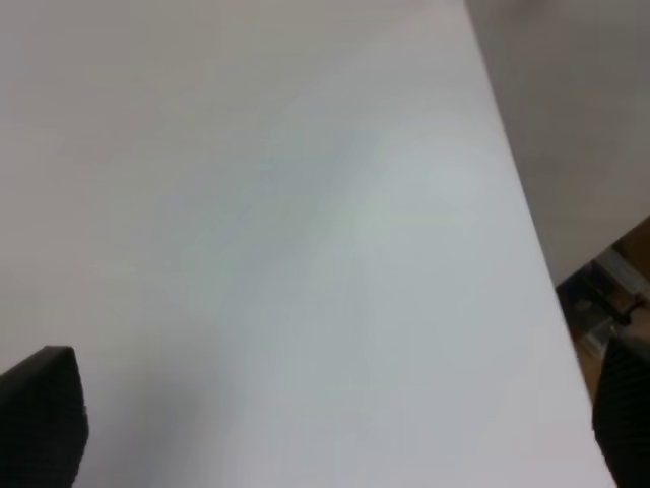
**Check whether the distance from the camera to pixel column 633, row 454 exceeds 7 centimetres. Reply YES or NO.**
YES.

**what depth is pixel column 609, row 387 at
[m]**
Depth: 0.117 metres.

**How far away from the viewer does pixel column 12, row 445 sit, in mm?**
I'd say 94 millimetres.

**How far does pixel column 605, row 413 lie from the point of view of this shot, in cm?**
It's roughly 11.9 centimetres from the lens.

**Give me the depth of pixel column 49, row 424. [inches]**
Depth: 4.1 inches.

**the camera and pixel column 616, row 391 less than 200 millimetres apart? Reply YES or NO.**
YES.

